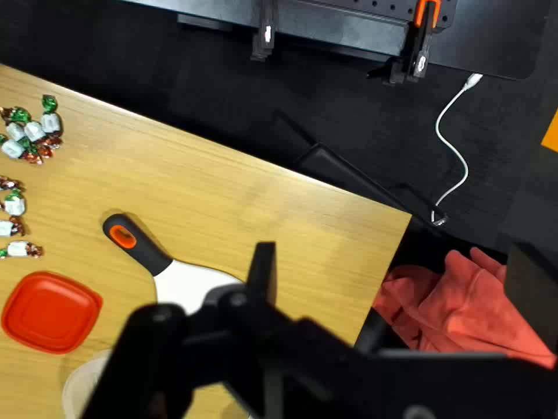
Input: How far back from point (333, 302) is point (474, 191) along the optical axis in cm? Digits only.
Output: 85.7
Input: Need the closer of point (34, 103) and point (343, 380) to the camera.
Output: point (343, 380)
Input: Depth check: which is nearer the camera, point (142, 81) or point (9, 109)?
Output: point (9, 109)
Input: Quick one: depth of point (268, 128) in cm? Digits only.
Output: 134.9
Input: Distance from point (343, 380) to point (268, 128) in cm? Digits only.
Output: 130.3
Input: Straight-line distance, point (474, 191) to point (142, 81) in cm? Digits only.
Output: 119.8
